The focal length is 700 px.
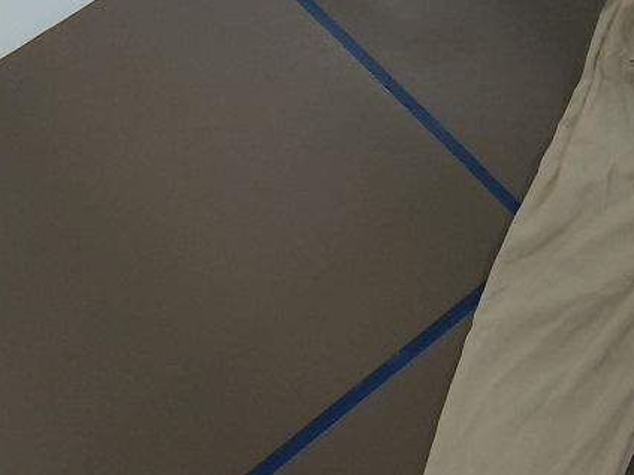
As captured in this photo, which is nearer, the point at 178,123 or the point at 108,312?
the point at 108,312

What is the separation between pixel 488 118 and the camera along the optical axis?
52.9 cm

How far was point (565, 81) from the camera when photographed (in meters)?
0.538

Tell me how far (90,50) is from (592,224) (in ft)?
1.358

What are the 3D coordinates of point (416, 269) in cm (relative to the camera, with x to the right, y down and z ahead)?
(6.9, 2.2, 49.0)

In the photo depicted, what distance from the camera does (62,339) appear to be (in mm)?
481

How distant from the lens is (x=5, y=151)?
535 mm

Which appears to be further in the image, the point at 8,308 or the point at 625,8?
the point at 625,8

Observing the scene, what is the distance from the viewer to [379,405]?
0.459 m

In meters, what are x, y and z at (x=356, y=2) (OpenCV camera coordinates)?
(0.033, -0.195, 0.572)

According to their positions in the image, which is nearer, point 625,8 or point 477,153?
point 477,153

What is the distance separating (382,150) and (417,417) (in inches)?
7.62

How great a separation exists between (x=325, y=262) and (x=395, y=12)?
0.729 feet

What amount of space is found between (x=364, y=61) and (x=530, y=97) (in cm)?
12.9

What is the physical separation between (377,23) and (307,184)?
0.154 meters

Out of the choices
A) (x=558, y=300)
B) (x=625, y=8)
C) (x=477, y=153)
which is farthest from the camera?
(x=625, y=8)

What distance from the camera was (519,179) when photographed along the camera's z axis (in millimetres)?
511

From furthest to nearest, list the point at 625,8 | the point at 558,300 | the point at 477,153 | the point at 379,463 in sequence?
1. the point at 625,8
2. the point at 477,153
3. the point at 558,300
4. the point at 379,463

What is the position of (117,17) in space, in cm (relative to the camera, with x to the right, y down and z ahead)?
(-17.0, -18.8, 57.7)

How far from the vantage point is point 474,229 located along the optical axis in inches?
19.65

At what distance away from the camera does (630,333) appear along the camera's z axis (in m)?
0.467

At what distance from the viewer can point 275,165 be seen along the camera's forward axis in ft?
1.713

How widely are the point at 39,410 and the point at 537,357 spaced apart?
0.331 metres
